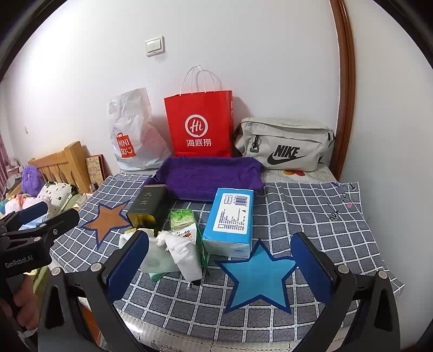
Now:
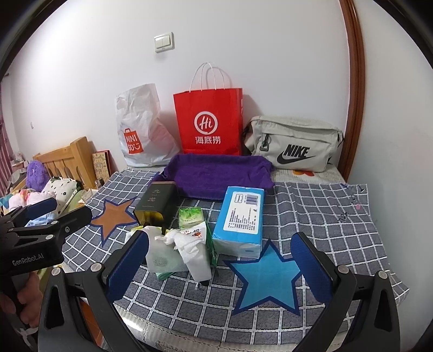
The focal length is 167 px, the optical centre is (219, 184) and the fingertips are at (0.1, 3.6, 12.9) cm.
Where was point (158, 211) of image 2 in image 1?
[150, 214]
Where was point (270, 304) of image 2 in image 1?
[261, 302]
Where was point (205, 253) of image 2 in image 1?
[196, 253]
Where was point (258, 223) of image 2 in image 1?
[247, 224]
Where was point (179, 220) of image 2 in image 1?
[171, 222]
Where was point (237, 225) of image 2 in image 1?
[226, 225]
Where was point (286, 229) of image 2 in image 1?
[276, 229]
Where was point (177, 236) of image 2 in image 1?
[168, 237]
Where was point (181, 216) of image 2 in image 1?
[173, 218]
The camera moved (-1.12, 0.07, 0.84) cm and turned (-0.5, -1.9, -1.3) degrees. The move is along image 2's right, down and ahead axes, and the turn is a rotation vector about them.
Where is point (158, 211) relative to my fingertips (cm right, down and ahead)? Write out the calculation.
Same point in image 1: (150, 214)
Lens distortion: small
Without the rotation = (150, 214) rotated by (0.5, 1.9, 1.3) degrees = (156, 211)
Shift in x = 156 - 158 = -2 px, too small to triangulate
Depth ≈ 34.0 cm
Right of the camera ≈ -13.3 cm
Down from the camera ≈ 6.0 cm
From the fingertips = (right, down, depth) - fingertips = (-13.3, 6.0, 34.0) - (0.1, 3.6, 12.9) = (-13.4, 2.4, 21.1) cm
Between the fingers? no
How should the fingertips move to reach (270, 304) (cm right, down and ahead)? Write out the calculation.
Same point in image 1: (261, 302)
Lens distortion: too large to triangulate
Depth ≈ 21.2 cm
Right of the camera ≈ 8.3 cm
Down from the camera ≈ 19.7 cm
From the fingertips = (right, down, depth) - fingertips = (8.3, 19.7, 21.2) - (0.1, 3.6, 12.9) = (8.2, 16.1, 8.3) cm
Between the fingers? no
